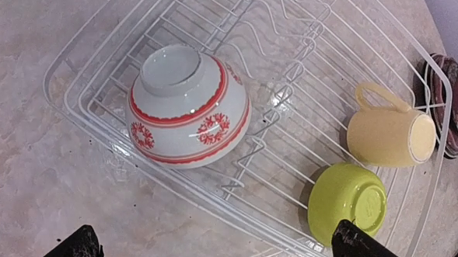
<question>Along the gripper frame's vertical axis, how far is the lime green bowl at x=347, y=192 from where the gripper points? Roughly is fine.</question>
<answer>11 cm down</answer>
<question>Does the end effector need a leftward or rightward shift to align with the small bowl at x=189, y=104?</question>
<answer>left</answer>
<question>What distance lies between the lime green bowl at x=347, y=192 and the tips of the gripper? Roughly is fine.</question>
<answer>about 23 cm</answer>
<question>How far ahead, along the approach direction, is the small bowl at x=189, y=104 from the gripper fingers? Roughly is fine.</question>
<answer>about 11 cm</answer>
